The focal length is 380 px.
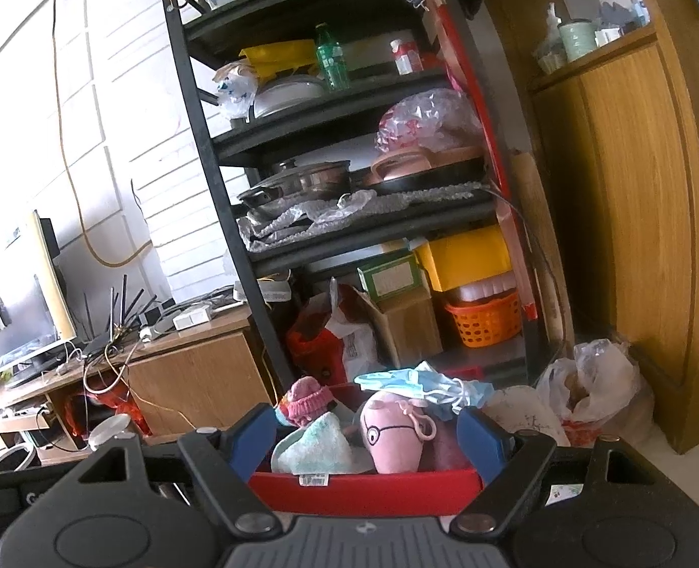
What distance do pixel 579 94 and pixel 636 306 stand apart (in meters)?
0.471

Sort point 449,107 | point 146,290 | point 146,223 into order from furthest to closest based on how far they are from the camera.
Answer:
point 146,290 → point 146,223 → point 449,107

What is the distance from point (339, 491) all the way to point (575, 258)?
0.890 metres

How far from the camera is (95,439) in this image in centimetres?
31.1

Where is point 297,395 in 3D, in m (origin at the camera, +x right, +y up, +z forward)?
(-0.059, -0.124, 0.411)

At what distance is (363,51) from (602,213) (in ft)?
2.529

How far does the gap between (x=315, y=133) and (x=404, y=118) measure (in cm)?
37.4

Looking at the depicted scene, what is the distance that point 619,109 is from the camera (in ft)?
1.663

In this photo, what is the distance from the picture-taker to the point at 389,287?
880 millimetres

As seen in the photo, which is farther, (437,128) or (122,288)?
(122,288)

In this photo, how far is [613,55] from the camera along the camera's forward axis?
454 mm

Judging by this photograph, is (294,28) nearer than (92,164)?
Yes

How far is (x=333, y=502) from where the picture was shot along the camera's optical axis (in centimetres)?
35.3

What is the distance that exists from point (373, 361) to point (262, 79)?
727 millimetres

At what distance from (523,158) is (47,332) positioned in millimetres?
1610

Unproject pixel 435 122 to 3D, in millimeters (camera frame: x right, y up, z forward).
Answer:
(152, 299, 634)

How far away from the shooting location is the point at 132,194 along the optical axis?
3.720ft

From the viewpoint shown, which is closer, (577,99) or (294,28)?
(577,99)

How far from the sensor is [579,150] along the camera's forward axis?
721 millimetres

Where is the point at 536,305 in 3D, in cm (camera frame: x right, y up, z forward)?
(38.0, -3.7, 70.2)

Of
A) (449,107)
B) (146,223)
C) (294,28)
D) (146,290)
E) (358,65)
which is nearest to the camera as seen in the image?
(449,107)

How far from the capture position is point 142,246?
1173 millimetres

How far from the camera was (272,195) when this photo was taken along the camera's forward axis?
69.0 centimetres
